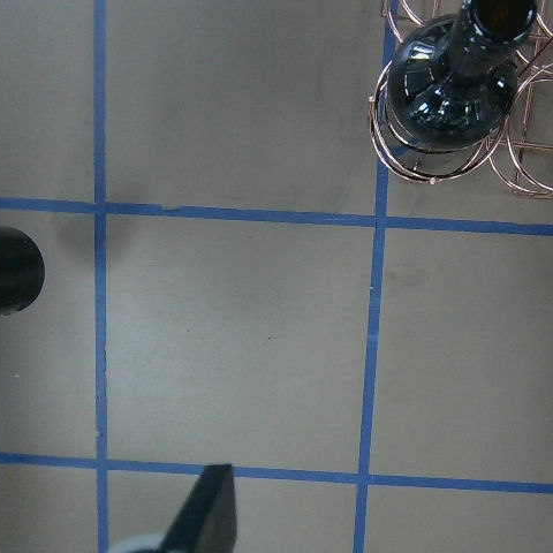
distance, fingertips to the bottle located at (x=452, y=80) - 187 millimetres
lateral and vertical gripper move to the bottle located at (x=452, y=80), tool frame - right by 36 millimetres; up by 141 millimetres
